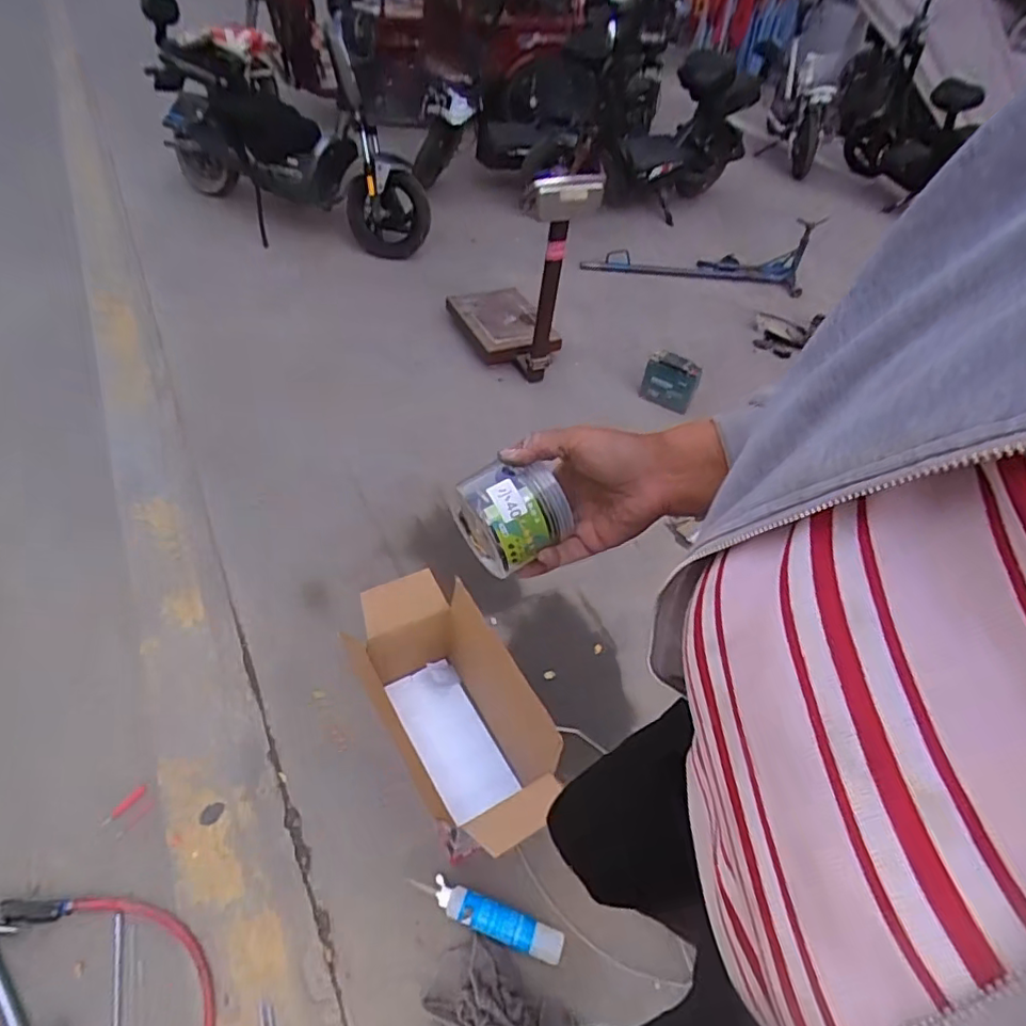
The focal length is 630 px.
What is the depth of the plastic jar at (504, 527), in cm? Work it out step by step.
Edge pixels: (466, 542), (560, 485)
Actual size ≈ 8.6 cm
Apparent size = √((560 - 466)² + (542 - 485)²) = 110 px
Depth = focal length × actual size / apparent size = 630 × 8.6 / 110 = 49.3 cm
